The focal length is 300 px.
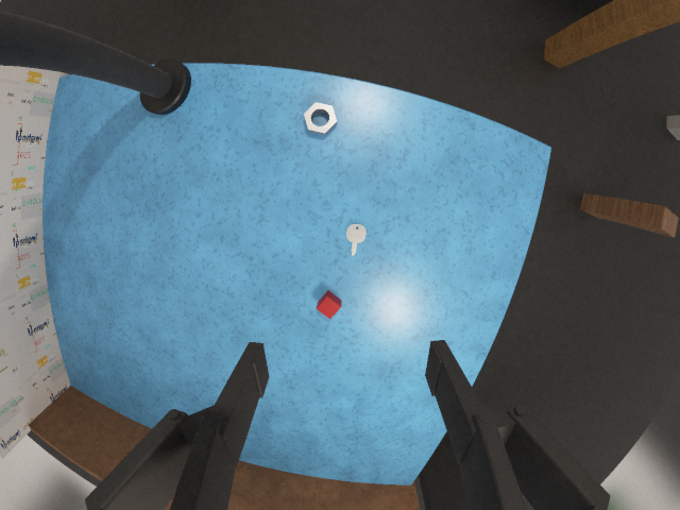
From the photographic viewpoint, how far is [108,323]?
467 mm

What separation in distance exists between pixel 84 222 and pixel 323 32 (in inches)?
50.74

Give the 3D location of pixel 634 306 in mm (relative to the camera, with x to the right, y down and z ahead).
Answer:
(2261, 395, 1452)

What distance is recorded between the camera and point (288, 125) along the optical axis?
378 millimetres

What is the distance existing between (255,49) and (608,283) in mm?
2508

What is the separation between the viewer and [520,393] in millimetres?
1612

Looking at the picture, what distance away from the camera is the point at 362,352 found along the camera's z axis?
46.1cm

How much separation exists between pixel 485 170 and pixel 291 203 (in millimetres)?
284

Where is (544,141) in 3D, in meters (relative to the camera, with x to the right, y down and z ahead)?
(1.073, -0.594, 1.225)

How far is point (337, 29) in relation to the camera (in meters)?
1.126

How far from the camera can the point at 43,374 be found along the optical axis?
0.426 m

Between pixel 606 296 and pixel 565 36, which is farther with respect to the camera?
pixel 606 296

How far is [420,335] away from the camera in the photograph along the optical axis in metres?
0.452

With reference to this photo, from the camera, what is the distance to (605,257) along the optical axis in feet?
4.486

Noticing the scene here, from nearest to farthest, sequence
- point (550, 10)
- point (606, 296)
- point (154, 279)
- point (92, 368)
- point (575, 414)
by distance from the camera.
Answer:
point (154, 279) → point (92, 368) → point (550, 10) → point (606, 296) → point (575, 414)

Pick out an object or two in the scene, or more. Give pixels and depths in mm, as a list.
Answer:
- key (355, 235): 411 mm
- nut (320, 109): 359 mm
- cube (328, 304): 413 mm

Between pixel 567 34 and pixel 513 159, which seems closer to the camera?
pixel 513 159

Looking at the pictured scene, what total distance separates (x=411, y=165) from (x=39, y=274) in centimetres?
79.7
